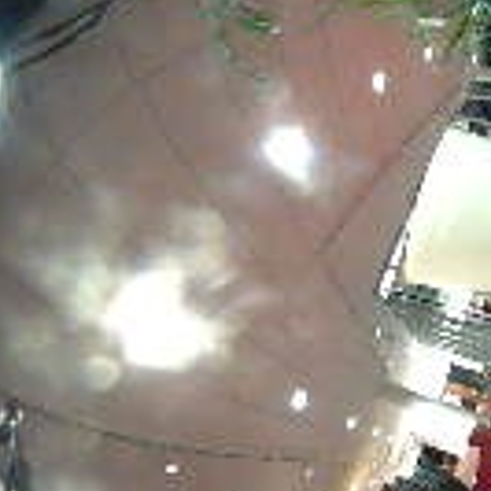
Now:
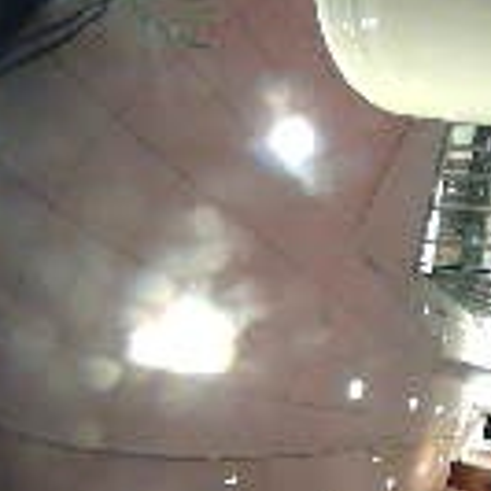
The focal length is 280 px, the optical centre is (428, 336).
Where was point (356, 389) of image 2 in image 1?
[300, 400]
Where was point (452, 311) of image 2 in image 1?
[402, 338]
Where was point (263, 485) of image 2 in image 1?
[200, 480]
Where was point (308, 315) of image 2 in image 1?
[267, 320]
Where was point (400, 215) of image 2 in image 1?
[370, 240]
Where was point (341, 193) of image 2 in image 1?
[320, 209]
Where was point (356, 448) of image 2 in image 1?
[292, 458]
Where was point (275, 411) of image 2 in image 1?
[220, 408]
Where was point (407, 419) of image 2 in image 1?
[344, 437]
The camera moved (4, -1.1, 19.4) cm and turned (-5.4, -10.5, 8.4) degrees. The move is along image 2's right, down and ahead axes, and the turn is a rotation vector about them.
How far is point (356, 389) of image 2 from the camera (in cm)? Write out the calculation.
In image 1: (300, 400)
Lens distortion: too large to triangulate
Estimated depth ~ 354.2 cm
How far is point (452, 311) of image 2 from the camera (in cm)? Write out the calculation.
In image 1: (402, 338)
Lens distortion: small
Corrected for the turn = (402, 338) rotated by (5.4, 10.5, -8.4) degrees = (452, 312)
Disparity in y = 312 - 311 = 1 px, too small to triangulate
Estimated depth ~ 567.1 cm
